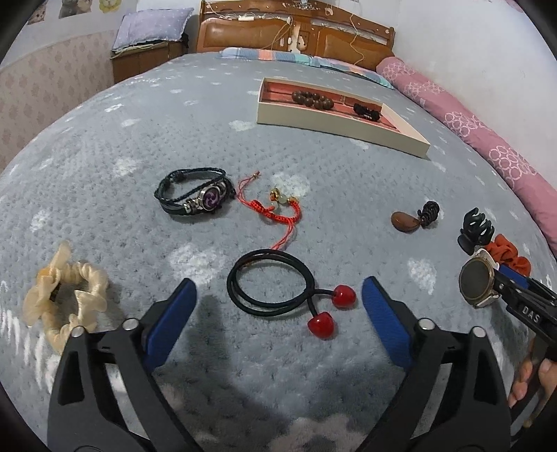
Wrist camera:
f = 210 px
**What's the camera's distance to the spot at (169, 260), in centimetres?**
The spot at (169, 260) sits about 13.6 centimetres away.

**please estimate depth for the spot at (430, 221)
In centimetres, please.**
Maybe 19.6 centimetres.

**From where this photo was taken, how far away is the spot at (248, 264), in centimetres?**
14.6 centimetres, roughly.

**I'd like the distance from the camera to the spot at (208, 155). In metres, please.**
Approximately 0.229 metres.

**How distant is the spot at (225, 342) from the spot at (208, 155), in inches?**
Close to 7.7 inches.

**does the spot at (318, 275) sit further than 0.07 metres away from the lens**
yes

